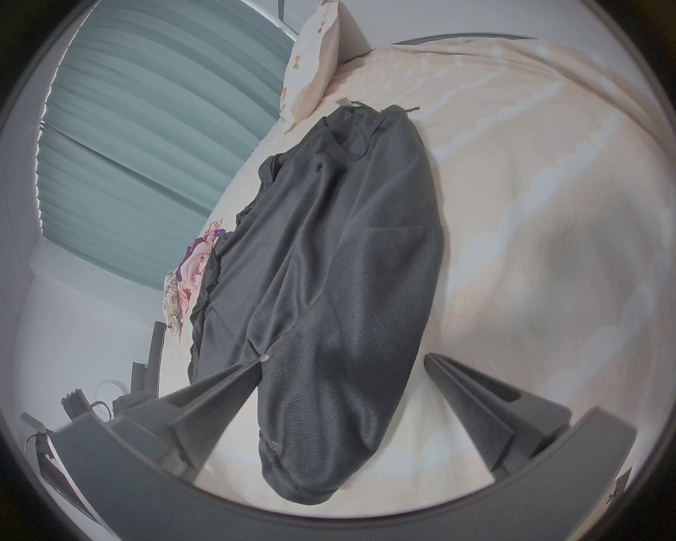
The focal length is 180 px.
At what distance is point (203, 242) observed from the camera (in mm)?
545

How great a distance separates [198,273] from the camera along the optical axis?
1.522ft

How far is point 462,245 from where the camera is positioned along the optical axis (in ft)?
0.278

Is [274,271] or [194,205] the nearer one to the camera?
[274,271]

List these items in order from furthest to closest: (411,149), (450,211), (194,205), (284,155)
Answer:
1. (194,205)
2. (284,155)
3. (411,149)
4. (450,211)

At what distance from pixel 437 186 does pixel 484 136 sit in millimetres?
59

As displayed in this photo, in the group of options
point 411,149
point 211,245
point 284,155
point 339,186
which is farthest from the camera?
point 211,245

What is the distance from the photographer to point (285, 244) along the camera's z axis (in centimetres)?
19.3

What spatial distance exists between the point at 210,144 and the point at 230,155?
0.186 meters

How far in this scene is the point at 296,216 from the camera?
0.193 meters

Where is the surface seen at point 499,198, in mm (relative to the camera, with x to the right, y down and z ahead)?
(89, -40, 77)

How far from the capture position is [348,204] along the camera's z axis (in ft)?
0.510

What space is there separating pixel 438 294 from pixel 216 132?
1.719m

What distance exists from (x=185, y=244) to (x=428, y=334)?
2.391 metres

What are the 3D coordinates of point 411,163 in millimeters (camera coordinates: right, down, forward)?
(52, -75, 112)

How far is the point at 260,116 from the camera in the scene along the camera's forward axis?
1.051 m

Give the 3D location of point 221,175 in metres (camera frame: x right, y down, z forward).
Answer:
(-0.992, -0.819, 1.294)

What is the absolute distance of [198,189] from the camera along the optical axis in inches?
51.28

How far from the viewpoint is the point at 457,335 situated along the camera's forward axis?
7.3 centimetres

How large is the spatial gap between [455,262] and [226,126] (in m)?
1.685

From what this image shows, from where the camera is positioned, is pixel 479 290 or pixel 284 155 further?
pixel 284 155

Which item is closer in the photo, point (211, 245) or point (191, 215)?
point (211, 245)

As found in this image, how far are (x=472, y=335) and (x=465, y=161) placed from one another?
0.362ft
